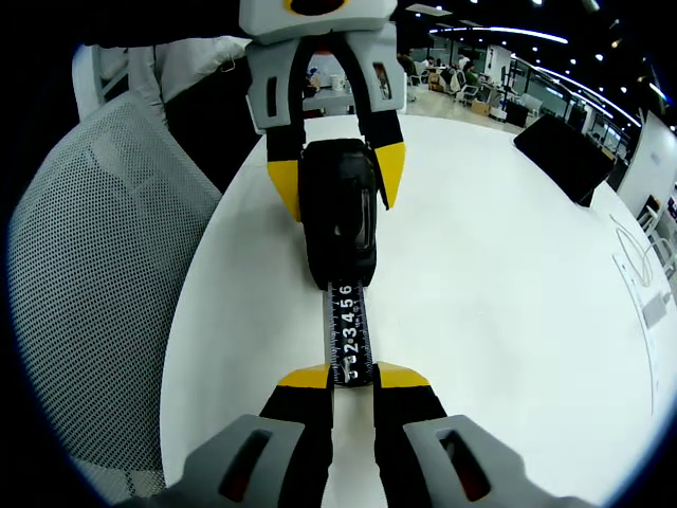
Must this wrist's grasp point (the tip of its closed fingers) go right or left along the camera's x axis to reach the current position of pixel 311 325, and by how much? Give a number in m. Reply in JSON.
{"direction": "left", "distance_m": 0.028}

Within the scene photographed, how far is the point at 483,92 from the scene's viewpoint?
2845 millimetres

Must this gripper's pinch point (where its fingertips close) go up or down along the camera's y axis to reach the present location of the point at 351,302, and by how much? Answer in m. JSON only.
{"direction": "up", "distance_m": 0.035}

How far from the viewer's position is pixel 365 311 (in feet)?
0.45

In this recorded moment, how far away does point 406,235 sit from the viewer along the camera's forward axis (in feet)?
0.63

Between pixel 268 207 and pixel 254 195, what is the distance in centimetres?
3.7

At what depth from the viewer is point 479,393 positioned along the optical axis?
107mm

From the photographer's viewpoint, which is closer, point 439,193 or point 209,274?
point 209,274

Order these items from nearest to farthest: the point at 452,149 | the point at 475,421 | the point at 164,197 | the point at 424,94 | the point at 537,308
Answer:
the point at 475,421, the point at 537,308, the point at 164,197, the point at 452,149, the point at 424,94

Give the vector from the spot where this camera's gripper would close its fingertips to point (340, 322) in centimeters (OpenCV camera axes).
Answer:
(-0.8, -2.3, 0.8)

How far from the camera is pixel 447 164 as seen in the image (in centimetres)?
27.6

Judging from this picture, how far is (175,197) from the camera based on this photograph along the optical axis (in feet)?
0.64

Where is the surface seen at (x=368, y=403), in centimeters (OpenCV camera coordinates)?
(1.3, 8.4, 11.1)

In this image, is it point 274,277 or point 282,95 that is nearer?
point 282,95

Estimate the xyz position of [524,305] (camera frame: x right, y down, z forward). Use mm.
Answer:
(147, 38, 141)

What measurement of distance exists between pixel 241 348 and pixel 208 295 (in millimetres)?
59

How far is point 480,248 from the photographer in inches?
7.08

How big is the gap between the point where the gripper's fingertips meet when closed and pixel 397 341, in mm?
31

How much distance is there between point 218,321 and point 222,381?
0.155 feet

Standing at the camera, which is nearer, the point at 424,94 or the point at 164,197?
the point at 164,197

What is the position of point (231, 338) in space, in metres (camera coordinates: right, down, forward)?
(-0.083, 0.056, 0.138)

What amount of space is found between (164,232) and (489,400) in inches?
12.53

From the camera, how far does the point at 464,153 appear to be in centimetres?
30.3

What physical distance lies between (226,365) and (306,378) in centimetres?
7.9

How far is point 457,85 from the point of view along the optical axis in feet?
9.90

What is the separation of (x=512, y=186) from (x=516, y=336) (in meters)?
0.23

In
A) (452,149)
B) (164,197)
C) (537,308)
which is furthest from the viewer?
(452,149)
